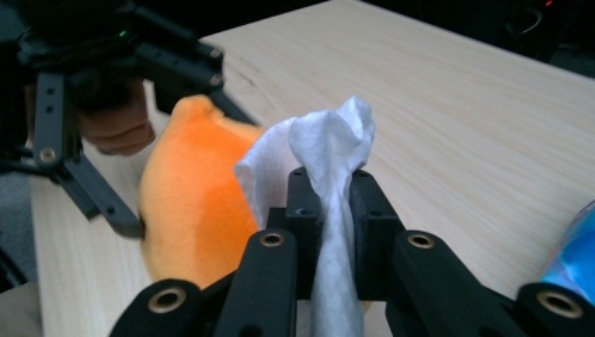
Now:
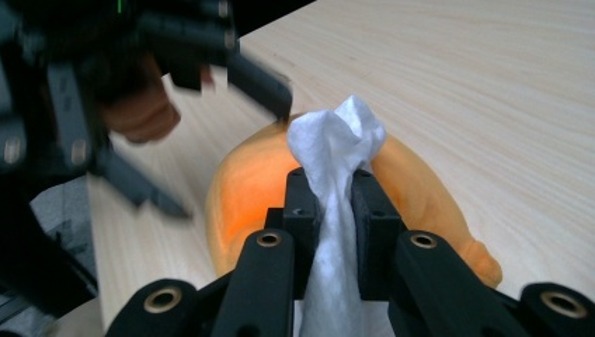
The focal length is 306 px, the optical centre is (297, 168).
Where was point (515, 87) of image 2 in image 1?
[446, 118]
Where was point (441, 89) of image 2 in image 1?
[388, 111]
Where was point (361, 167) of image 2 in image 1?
moved
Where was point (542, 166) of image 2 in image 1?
[459, 185]
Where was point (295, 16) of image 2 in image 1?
[264, 24]
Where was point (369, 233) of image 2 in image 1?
on the gripper
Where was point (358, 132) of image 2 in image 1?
moved
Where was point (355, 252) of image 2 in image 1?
moved
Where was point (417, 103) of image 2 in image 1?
hidden
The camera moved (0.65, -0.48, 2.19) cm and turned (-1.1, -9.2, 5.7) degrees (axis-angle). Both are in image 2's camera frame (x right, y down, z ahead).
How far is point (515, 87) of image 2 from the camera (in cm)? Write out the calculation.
Same point in image 1: (446, 118)
Lens distortion: small
Without the rotation = (446, 118) rotated by (1.1, 9.2, -5.7) degrees = (506, 88)
Shift in x = 506 - 515 = -9 px, too small to triangulate
Depth ≈ 28.2 cm
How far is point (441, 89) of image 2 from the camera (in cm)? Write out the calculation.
Same point in image 1: (388, 111)
Lens distortion: small
Without the rotation = (388, 111) rotated by (1.1, 9.2, -5.7) degrees = (438, 89)
Shift in x = 438 - 441 = -3 px, too small to triangulate
Depth ≈ 30.5 cm
